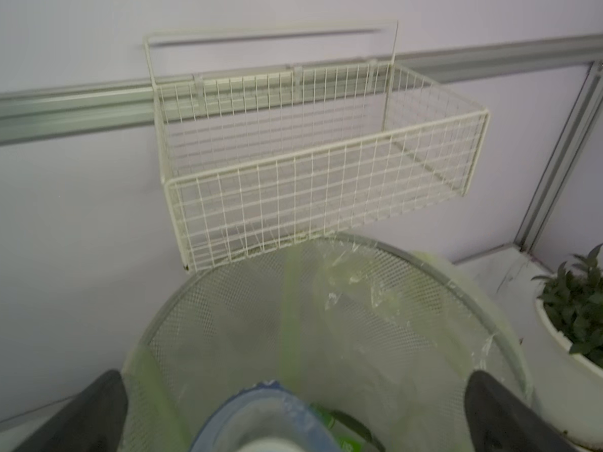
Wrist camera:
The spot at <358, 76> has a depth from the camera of 394 mm.
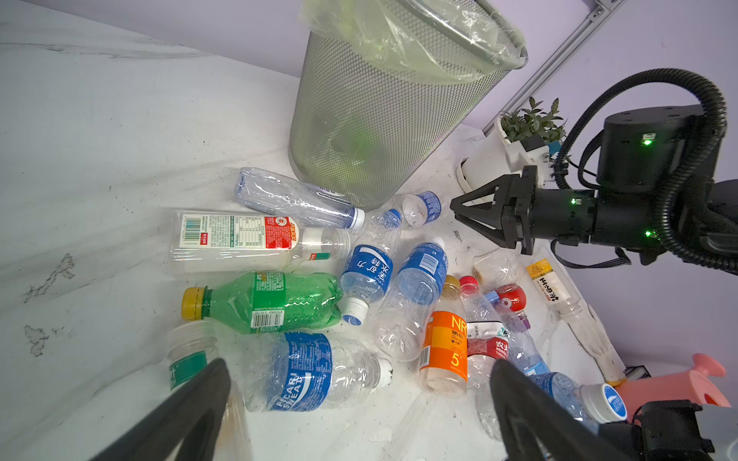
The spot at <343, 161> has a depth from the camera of 369 mm.
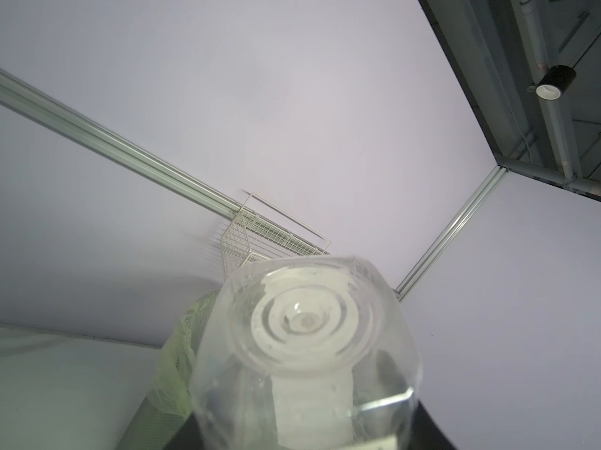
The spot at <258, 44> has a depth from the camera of 447 mm.
